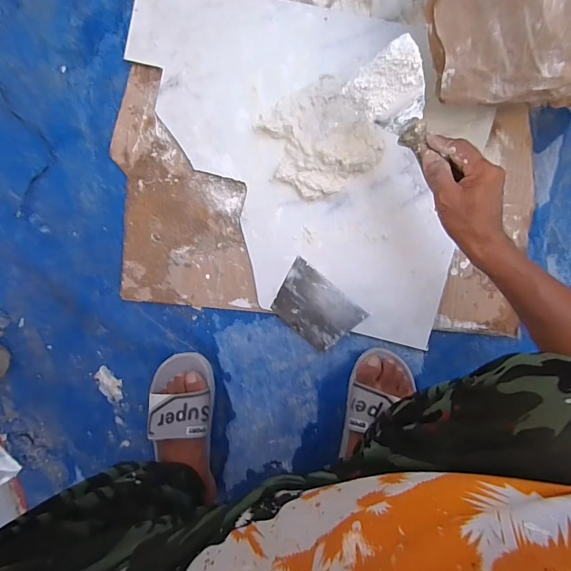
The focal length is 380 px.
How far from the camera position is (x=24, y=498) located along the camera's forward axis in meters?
0.729

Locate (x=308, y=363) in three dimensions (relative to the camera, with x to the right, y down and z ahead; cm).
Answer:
(4.0, 13.7, 65.4)

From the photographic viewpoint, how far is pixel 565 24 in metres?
0.400

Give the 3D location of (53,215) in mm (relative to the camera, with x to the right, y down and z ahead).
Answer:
(-415, -126, 674)

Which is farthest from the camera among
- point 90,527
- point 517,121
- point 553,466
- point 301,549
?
point 517,121

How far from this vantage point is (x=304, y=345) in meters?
0.650

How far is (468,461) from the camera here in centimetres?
27.5

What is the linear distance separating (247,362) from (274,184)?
0.307 metres

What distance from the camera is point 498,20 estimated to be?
1.404 feet

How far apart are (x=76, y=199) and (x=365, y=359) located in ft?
1.894

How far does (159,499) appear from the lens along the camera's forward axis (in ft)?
1.748

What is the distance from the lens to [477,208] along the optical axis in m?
0.402

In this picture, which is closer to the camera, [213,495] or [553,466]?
[553,466]

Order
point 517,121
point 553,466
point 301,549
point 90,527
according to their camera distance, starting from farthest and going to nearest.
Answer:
point 517,121, point 90,527, point 301,549, point 553,466

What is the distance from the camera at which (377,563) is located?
0.228 metres

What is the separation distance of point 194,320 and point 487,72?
21.96 inches

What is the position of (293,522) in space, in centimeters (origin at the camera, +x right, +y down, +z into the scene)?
(0.7, 19.3, 30.6)

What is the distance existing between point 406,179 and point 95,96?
0.547 metres

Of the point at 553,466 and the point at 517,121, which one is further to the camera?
the point at 517,121

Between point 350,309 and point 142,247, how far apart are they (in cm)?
37.5

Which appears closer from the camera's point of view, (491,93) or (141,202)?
(491,93)

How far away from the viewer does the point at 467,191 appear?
1.324ft

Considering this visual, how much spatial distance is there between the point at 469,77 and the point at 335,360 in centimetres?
45.4
